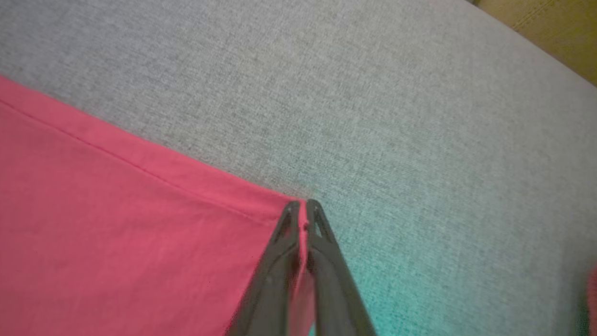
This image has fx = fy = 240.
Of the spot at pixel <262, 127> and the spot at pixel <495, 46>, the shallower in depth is the spot at pixel <262, 127>.
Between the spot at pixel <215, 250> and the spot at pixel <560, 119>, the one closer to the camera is the spot at pixel <215, 250>.
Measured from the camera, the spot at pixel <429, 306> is 0.097 m away.
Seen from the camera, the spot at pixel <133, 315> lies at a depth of 0.077 m.
